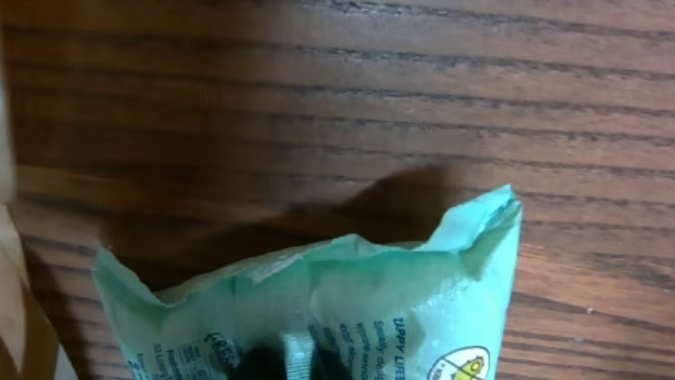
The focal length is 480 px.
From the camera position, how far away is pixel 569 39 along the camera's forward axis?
3.86 inches

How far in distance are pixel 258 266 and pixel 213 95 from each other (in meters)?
0.03

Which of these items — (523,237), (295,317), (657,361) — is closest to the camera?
(295,317)

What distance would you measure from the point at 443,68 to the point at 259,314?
0.189 feet

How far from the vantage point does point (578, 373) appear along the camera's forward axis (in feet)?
0.43

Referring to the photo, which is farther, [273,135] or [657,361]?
[657,361]

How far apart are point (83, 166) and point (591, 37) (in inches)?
4.01

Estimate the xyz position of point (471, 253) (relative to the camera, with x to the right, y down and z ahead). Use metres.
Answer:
(0.023, 0.011, 0.084)

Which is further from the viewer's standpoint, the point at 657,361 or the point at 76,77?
the point at 657,361

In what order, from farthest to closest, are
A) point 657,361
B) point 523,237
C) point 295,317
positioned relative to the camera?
point 657,361
point 523,237
point 295,317

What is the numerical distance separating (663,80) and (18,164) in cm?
13.0

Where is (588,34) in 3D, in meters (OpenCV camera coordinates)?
(0.048, -0.030, 0.098)

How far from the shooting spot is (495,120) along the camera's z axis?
101mm

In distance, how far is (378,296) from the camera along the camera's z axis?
0.08 meters

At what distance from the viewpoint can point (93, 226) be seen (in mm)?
93

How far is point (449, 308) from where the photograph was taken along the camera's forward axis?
0.08m

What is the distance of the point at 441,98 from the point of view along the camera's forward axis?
9.7 cm

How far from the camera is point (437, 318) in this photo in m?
0.08

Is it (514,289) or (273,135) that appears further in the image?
(514,289)

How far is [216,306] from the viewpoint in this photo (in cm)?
8.2

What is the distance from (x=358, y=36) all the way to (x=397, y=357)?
5.8 cm

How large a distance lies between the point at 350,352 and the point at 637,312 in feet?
0.28

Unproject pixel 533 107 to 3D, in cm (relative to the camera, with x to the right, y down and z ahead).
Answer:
(3.9, -1.7, 10.2)
